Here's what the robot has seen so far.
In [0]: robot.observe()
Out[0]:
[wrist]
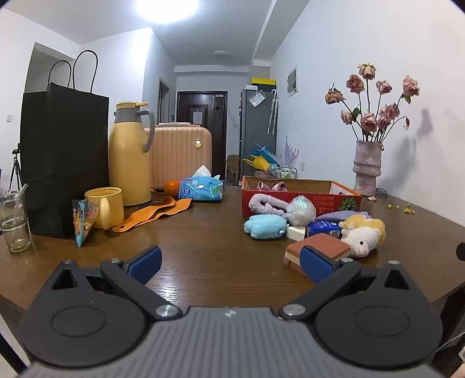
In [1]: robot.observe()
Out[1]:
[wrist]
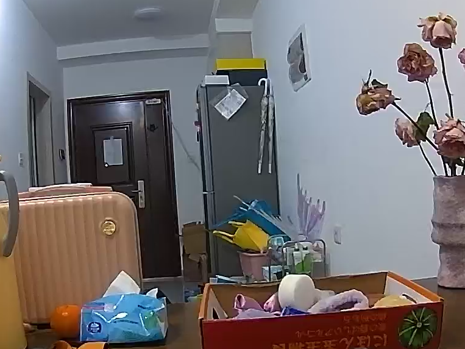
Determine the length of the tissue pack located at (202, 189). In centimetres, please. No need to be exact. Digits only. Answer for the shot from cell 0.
13

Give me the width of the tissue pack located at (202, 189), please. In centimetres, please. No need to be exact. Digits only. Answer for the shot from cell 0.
8

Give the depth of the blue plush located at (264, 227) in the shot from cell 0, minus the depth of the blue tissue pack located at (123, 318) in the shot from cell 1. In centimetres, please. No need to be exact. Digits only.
-27

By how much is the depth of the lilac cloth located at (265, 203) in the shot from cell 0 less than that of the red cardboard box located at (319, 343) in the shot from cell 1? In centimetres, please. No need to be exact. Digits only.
8

